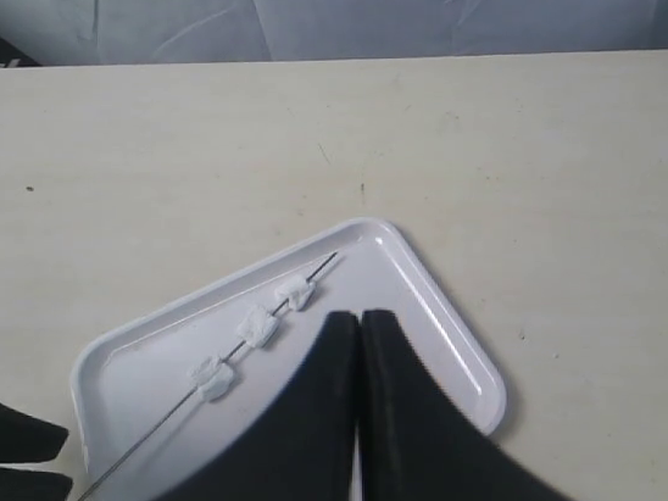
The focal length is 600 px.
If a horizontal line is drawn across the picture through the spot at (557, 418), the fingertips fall above it.
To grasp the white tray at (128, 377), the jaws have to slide left.
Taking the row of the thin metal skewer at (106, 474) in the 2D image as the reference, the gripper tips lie above it.
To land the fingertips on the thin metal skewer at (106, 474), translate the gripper 16 centimeters to the left, 23 centimeters down and 20 centimeters forward.
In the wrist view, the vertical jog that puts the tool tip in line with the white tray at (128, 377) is 20 centimeters down.
